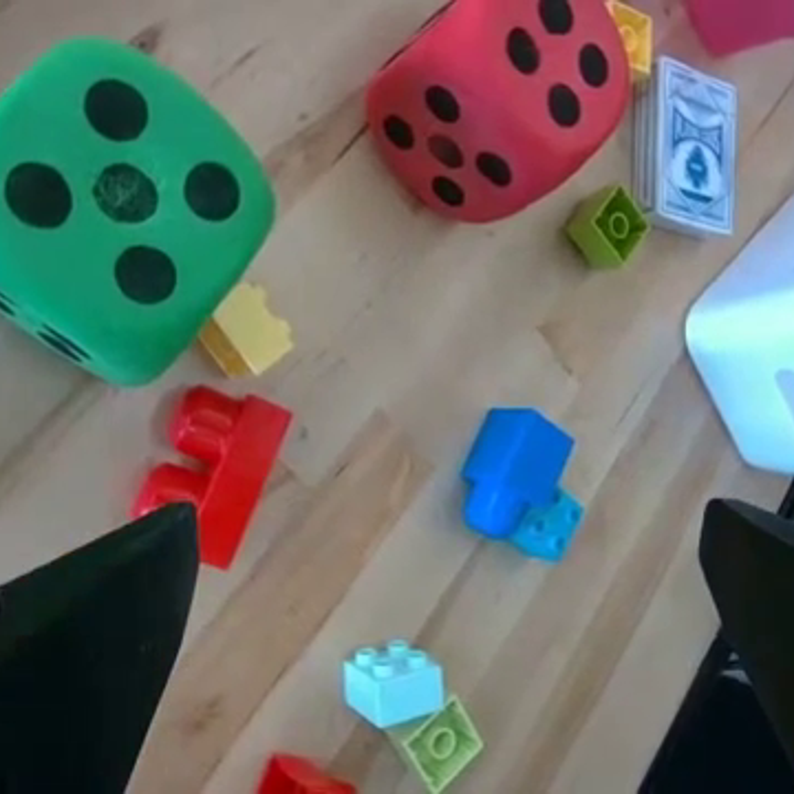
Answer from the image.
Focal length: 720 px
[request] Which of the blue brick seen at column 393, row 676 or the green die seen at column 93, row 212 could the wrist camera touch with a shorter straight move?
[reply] the green die
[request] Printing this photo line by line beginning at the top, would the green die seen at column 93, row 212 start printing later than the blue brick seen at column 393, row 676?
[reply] no
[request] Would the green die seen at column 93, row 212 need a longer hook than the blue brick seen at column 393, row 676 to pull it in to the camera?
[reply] no
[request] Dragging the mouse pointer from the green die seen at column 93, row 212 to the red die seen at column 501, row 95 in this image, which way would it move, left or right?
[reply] right
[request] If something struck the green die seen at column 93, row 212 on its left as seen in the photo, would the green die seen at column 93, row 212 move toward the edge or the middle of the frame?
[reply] the middle
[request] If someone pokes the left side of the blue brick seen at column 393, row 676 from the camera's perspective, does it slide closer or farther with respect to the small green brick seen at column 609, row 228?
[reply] closer
